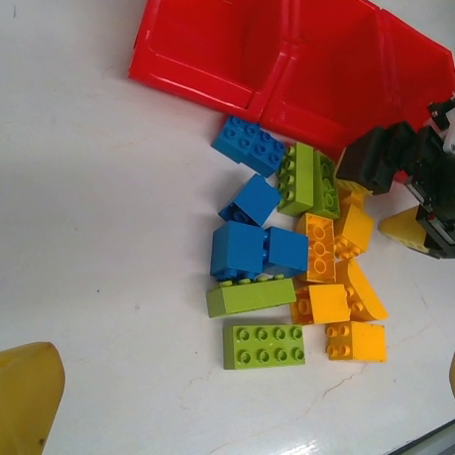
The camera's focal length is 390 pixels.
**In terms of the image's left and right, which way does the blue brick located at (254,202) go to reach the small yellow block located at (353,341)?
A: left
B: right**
B

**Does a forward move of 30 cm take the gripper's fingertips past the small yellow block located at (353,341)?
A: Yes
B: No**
A

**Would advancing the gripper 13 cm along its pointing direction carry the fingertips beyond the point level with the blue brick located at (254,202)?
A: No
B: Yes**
A

